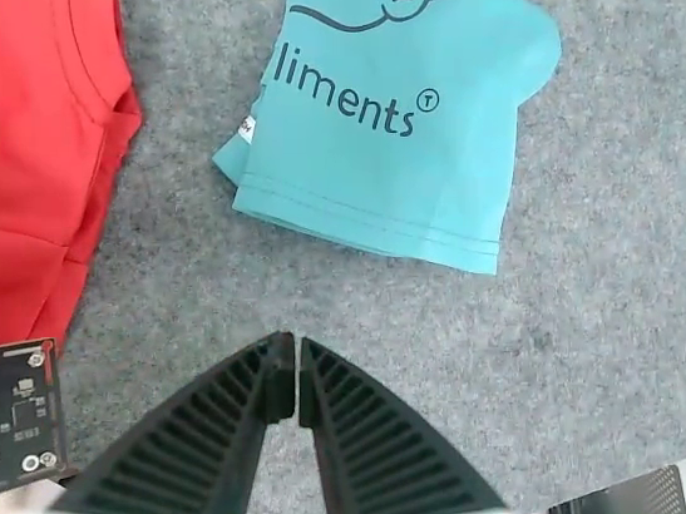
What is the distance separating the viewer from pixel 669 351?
15.11 inches

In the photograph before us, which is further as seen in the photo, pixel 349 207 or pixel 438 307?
pixel 438 307

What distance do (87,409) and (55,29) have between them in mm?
165

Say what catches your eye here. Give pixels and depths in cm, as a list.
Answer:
- teal shirt (410, 144): 28.8 cm

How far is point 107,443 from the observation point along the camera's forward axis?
26.2cm

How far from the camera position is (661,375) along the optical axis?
1.252 feet

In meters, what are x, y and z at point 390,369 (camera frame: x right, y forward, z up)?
(0.026, 0.314, -0.062)

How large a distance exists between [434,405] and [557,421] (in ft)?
0.285

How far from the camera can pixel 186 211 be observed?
27.5 centimetres

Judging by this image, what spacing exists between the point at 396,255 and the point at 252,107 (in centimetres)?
10.1

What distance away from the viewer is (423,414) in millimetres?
321

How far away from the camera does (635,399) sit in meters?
0.374

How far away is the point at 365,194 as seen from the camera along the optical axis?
11.01 inches

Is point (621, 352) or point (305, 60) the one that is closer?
point (305, 60)

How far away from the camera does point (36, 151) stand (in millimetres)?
226

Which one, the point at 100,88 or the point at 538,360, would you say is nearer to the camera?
the point at 100,88

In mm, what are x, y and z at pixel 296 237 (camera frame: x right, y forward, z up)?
(-24, 295, 10)

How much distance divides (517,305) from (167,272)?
20.4 cm
